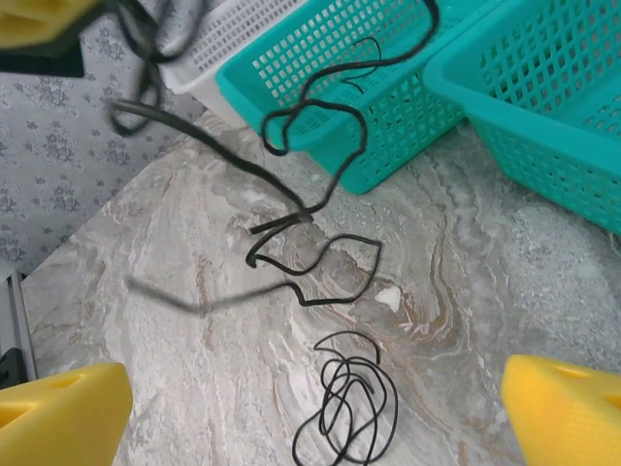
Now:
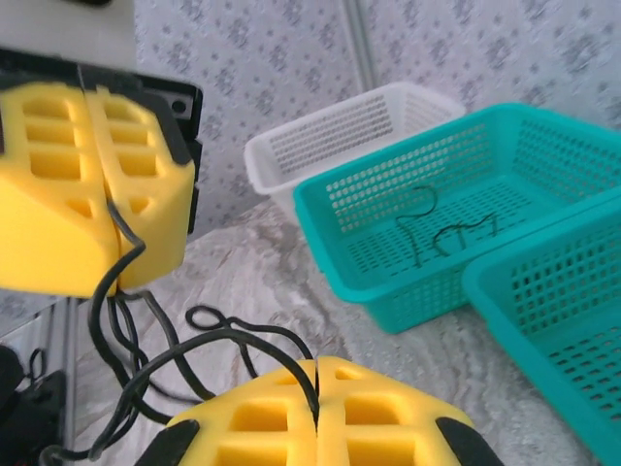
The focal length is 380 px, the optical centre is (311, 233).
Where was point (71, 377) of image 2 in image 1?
[27, 350]
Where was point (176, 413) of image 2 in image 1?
[146, 346]
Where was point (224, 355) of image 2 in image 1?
[186, 275]
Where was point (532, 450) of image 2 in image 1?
[541, 253]
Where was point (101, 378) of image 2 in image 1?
[60, 340]
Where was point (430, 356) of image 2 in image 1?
[409, 202]
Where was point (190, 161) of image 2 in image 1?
moved
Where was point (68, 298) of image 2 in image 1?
[9, 279]
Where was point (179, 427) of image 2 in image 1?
on the gripper
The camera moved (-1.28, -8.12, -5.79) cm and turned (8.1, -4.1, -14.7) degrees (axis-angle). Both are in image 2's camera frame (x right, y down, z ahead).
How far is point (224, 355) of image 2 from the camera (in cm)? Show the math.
Same point in image 1: (186, 275)
Lens distortion: small
With the camera's turn undone = (186, 275) rotated by (-8.1, 4.1, 14.7) degrees = (200, 298)
Shift in y = 298 - 355 = -57 px
Pixels from centre = 298 - 233 = 65 px
Depth = (focal length * move down - pixels from centre * move ahead) / shift = (380 * (-8.12) - 65 * (-5.79)) / (-57) = (-3085.6 - (-376.35)) / (-57) = -2709.25 / (-57) = 47.5 cm
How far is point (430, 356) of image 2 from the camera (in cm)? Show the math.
Same point in image 1: (409, 202)
Lens distortion: small
With the camera's turn undone = (409, 202) rotated by (-8.1, 4.1, 14.7) degrees = (437, 285)
Shift in y = 285 - 356 = -71 px
Pixels from centre = 285 - 233 = 52 px
Depth = (focal length * move down - pixels from centre * move ahead) / shift = (380 * (-8.12) - 52 * (-5.79)) / (-71) = (-3085.6 - (-301.08)) / (-71) = -2784.52 / (-71) = 39.2 cm
